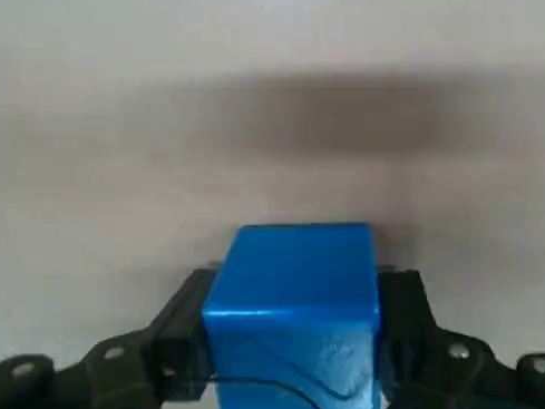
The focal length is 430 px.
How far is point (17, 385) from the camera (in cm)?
8.7
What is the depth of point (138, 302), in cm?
17.7
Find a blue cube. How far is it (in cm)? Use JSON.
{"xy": [292, 314], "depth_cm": 11.3}
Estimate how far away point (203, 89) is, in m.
0.148
